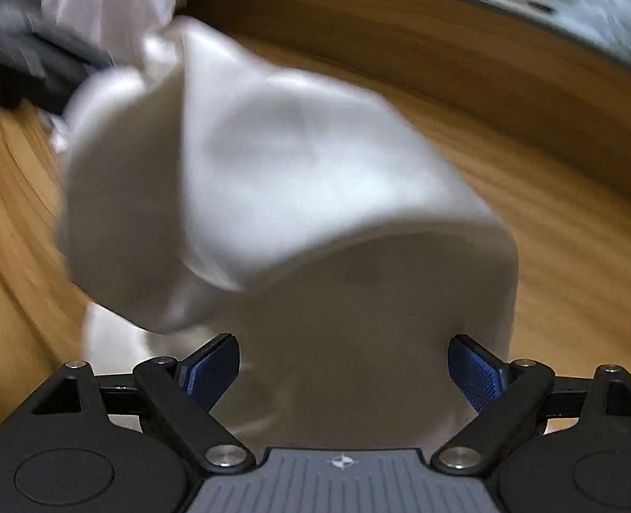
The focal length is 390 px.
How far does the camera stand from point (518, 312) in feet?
0.902

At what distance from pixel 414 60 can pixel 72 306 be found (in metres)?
0.471

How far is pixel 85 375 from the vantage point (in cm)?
8.1

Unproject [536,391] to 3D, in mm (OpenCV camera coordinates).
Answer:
(48, 30, 74)

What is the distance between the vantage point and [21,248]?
0.344 m

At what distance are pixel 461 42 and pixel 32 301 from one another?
1.744 feet

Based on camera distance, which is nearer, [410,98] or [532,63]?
[532,63]

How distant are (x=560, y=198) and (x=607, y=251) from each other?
2.89 inches

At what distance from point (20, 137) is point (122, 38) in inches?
8.95

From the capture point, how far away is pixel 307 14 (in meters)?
0.514

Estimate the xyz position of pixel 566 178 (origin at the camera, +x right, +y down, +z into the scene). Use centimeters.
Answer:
(26.3, -8.2, 35.3)

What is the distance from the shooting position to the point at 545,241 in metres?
0.311

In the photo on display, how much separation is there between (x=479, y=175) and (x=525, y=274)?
11.9cm

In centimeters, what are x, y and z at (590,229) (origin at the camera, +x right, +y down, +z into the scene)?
(26.3, -2.5, 31.4)

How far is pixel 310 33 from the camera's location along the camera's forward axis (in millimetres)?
537

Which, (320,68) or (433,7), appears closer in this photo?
(433,7)

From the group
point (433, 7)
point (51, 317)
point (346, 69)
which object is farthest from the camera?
point (346, 69)

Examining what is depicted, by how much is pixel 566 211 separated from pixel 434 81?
0.231 metres

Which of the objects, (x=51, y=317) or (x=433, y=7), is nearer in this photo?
(x=51, y=317)

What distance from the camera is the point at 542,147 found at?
0.383 meters

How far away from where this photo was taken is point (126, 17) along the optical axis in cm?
44.7

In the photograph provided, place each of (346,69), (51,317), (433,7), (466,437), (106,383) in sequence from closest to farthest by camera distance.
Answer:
(466,437) < (106,383) < (51,317) < (433,7) < (346,69)

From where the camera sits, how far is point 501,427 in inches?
2.45
